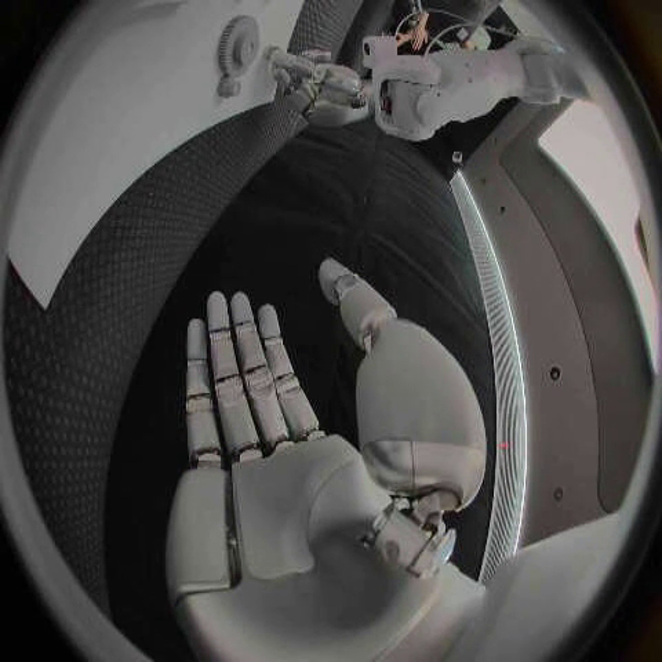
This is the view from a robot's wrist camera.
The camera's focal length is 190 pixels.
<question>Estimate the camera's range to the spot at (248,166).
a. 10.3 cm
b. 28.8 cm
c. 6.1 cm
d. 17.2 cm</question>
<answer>b.</answer>
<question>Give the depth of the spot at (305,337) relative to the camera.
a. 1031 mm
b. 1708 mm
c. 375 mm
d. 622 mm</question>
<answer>d.</answer>
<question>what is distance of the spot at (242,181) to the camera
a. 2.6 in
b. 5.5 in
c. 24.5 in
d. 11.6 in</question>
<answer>d.</answer>
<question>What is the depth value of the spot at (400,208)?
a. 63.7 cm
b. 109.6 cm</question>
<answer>b.</answer>
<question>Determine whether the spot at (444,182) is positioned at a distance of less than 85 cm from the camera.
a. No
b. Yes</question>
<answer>a.</answer>
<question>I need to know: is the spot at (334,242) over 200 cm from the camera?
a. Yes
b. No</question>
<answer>b.</answer>
